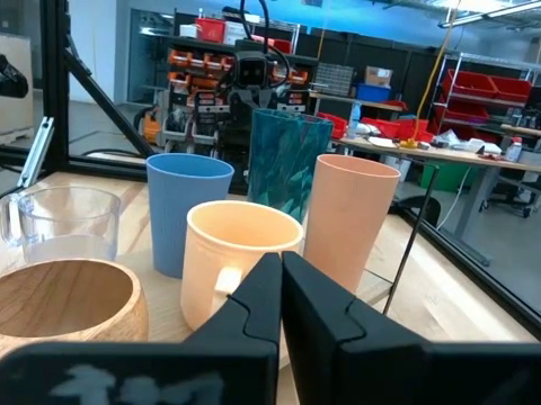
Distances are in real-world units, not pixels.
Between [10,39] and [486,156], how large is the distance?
4.408 meters

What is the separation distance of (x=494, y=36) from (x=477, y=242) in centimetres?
317.5

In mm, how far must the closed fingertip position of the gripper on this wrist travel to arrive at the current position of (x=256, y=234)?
193

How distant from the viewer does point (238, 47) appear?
0.614 metres

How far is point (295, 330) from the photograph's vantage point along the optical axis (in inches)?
3.28

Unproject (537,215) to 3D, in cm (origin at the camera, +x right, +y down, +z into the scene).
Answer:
(295.4, 14.5, 427.1)

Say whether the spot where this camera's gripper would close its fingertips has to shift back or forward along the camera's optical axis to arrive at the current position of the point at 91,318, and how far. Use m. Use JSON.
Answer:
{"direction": "forward", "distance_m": 0.128}

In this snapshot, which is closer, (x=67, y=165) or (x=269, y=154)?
(x=269, y=154)

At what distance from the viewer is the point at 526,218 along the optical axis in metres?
4.083

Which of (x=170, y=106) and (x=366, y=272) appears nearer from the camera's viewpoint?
(x=366, y=272)

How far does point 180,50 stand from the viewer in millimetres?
2246

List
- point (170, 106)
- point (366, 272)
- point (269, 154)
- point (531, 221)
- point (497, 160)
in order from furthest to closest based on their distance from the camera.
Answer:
point (531, 221) → point (497, 160) → point (170, 106) → point (366, 272) → point (269, 154)

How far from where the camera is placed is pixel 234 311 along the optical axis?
0.067 metres

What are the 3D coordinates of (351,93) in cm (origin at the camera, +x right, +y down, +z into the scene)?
(95.0, -129.9, 445.1)

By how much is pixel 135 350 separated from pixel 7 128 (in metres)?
4.559

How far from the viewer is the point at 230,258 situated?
9.22 inches

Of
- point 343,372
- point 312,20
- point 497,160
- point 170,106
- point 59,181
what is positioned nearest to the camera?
point 343,372

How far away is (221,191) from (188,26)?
231.2cm

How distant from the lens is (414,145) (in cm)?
245.0

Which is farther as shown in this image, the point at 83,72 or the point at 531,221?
the point at 531,221

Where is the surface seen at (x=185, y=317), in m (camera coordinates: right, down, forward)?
(-0.067, 0.091, 0.282)

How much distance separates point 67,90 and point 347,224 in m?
0.609

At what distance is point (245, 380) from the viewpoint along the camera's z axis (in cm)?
3.5

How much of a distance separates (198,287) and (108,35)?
17.542 feet

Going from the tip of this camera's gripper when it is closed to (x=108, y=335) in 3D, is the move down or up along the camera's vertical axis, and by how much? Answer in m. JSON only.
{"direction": "down", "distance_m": 0.046}

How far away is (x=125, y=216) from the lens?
559mm

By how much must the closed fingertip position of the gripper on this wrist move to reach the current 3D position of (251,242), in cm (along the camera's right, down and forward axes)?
(-1.8, 1.4, 19.3)
